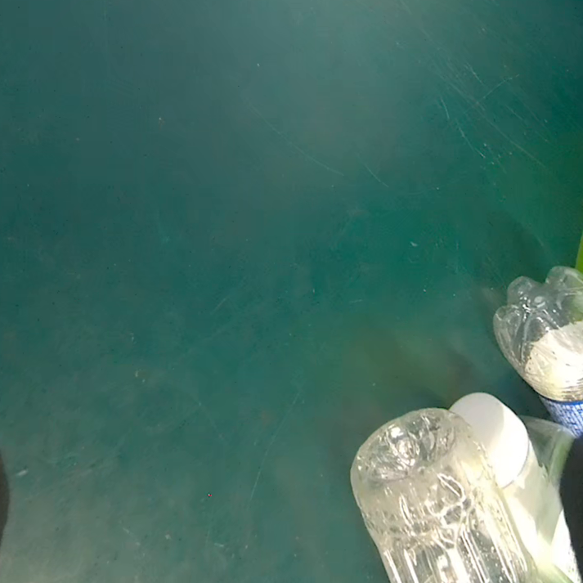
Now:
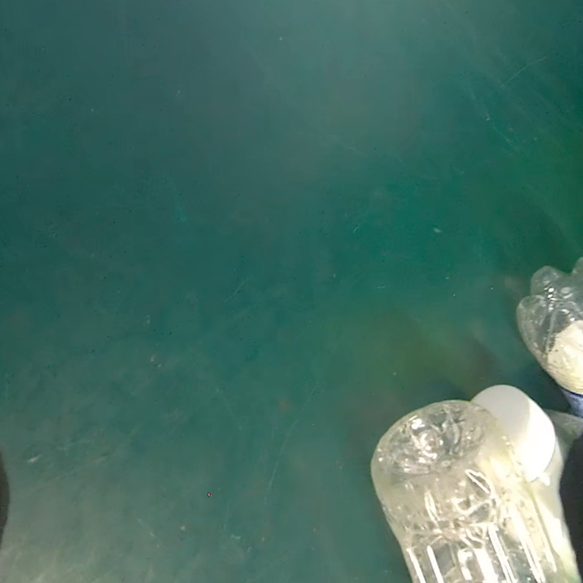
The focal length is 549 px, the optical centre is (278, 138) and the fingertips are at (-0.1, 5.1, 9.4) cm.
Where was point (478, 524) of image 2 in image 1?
[449, 525]
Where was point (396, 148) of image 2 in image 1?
[373, 167]
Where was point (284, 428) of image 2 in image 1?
[266, 438]
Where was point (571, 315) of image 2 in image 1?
[545, 323]
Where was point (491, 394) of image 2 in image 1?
[466, 402]
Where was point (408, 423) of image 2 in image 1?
[387, 431]
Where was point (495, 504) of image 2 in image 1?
[468, 507]
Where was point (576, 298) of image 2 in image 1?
[548, 306]
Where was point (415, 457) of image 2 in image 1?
[393, 464]
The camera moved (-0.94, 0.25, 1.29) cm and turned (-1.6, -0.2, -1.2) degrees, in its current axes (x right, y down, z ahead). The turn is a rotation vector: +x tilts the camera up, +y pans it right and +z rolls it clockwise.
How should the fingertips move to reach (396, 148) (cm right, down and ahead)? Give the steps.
Same point in image 1: (373, 167)
Lens distortion: small
Corrected for the turn = (373, 167) rotated by (1.6, 0.2, 1.2) degrees = (374, 154)
Parallax in x = 374 − 396 = -22 px
Pixels from centre = 374 − 278 = 96 px
Depth = (focal length × move right − pixels from centre × move ahead) ÷ parallax = (549 × (-0.94) − 96 × 1.29) ÷ (-22) = (-516.06 − 123.84) ÷ (-22) = -639.9 ÷ (-22) = 29.1 cm
Right of the camera = (x − centre x) × depth ÷ focal length = (396 − 278) × 29.1 ÷ 549 = 6.3 cm
Down from the camera = (y − centre y) × depth ÷ focal length = (148 − 138) × 29.1 ÷ 549 = 0.5 cm
Offset = (right, down, depth) − fingertips = (6.3, 0.5, 29.1) − (-0.1, 5.1, 9.4) = (6.4, -4.6, 19.7) cm
Between the fingers? no
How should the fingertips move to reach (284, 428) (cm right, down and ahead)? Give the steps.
Same point in image 1: (266, 438)
Lens distortion: small
Corrected for the turn = (266, 438) rotated by (1.6, 0.2, 1.2) degrees = (262, 418)
Parallax in x = 262 − 284 = -22 px
Pixels from centre = 262 − 278 = -16 px
Depth = (focal length × move right − pixels from centre × move ahead) ÷ parallax = (549 × (-0.94) − (-16) × 1.29) ÷ (-22) = (-516.06 − (-20.64)) ÷ (-22) = -495.42 ÷ (-22) = 22.5 cm
Right of the camera ≈ 0.3 cm
Down from the camera ≈ 11.0 cm
Offset = (right, down, depth) − fingertips = (0.3, 11.0, 22.5) − (-0.1, 5.1, 9.4) = (0.4, 5.9, 13.1) cm
Between the fingers? no
